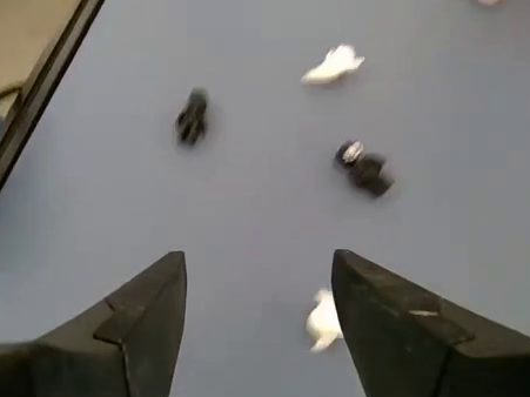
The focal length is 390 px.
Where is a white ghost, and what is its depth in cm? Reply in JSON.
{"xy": [340, 64], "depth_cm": 24.1}
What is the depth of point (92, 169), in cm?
23.0
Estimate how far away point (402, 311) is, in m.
0.072
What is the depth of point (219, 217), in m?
0.214
